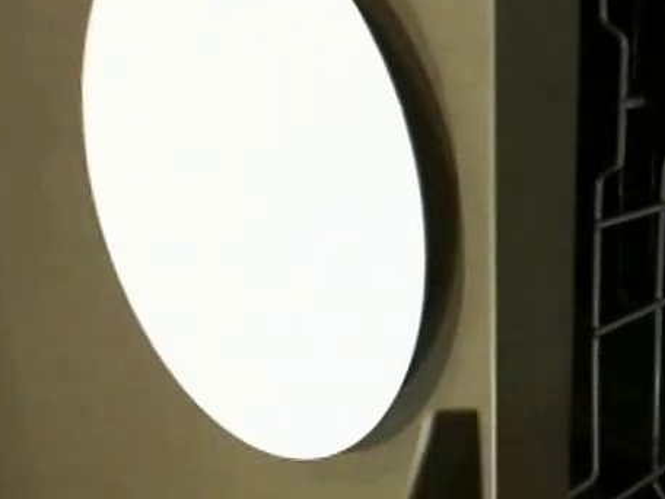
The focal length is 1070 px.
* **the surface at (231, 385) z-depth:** 43.9 cm
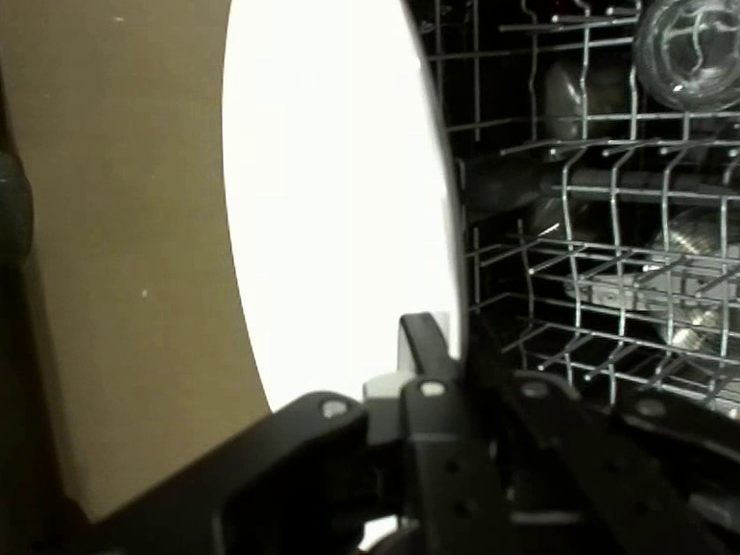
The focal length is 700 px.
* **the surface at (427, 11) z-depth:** 57.1 cm
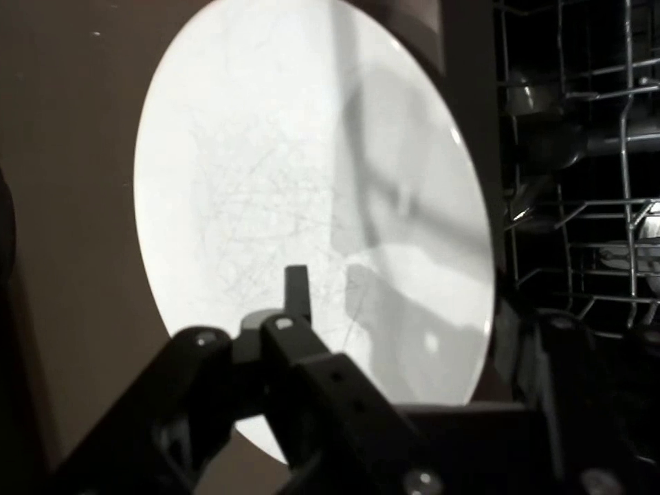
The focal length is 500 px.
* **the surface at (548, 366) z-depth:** 10.4 cm
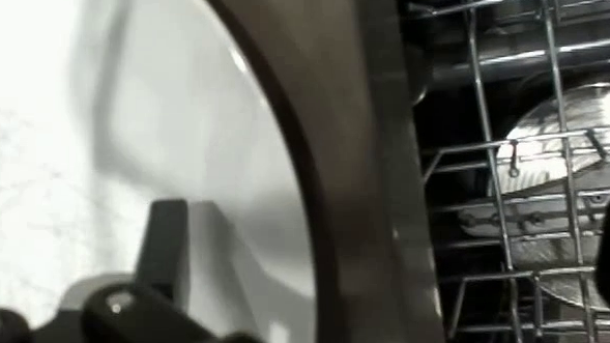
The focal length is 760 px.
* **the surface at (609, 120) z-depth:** 45.2 cm
